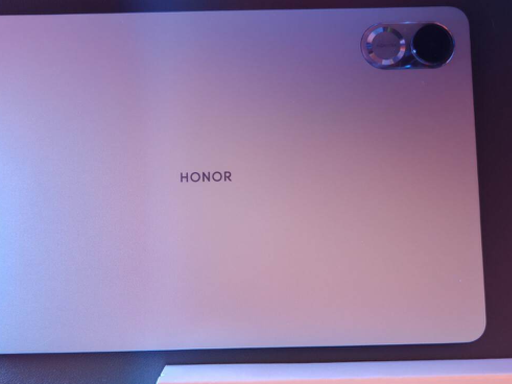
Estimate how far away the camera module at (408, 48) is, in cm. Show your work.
Opposite edges: (360, 46), (455, 45)
True span ~ 4.7 cm
Span in the image = sqrt((455 - 360)**2 + (46 - 45)**2) = 95 px
Focal length ~ 590 px
Depth = focal length * true span / span in the image = 590 * 4.7 / 95 = 29.2 cm
